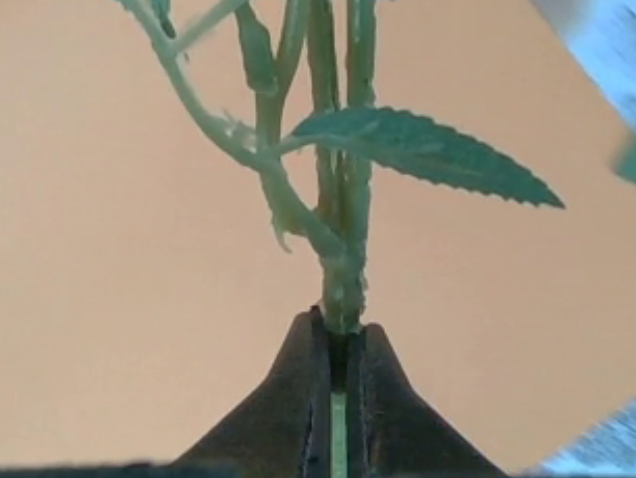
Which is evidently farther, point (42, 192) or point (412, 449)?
point (42, 192)

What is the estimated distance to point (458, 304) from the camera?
288mm

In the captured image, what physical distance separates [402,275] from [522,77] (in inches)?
3.11

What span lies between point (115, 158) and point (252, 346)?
0.083m

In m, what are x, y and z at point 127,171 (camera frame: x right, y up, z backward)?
(-0.066, 0.024, -0.288)

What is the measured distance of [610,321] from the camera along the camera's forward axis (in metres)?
0.284

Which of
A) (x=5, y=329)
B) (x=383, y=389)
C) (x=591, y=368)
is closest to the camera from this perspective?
(x=383, y=389)

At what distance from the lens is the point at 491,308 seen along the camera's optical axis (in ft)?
0.941

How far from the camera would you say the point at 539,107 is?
0.267 m

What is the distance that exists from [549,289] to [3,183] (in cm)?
19.7

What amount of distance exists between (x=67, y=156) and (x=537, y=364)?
0.596ft

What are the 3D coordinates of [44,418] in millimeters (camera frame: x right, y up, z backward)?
(-104, -69, -318)

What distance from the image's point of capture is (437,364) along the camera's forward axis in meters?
0.295

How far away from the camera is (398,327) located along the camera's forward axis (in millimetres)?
293

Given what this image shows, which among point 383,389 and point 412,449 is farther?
point 383,389

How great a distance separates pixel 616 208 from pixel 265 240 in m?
0.121

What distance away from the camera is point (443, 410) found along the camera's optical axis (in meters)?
0.299

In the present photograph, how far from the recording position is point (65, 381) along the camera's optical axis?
12.31 inches

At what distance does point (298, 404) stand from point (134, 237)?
0.205m

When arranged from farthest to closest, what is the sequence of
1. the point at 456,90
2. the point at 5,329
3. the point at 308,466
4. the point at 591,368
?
the point at 5,329 > the point at 591,368 > the point at 456,90 > the point at 308,466

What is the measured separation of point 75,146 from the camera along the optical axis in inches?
11.33

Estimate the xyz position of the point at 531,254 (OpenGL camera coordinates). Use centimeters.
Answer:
(7.4, -0.5, -28.0)

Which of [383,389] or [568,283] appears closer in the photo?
[383,389]
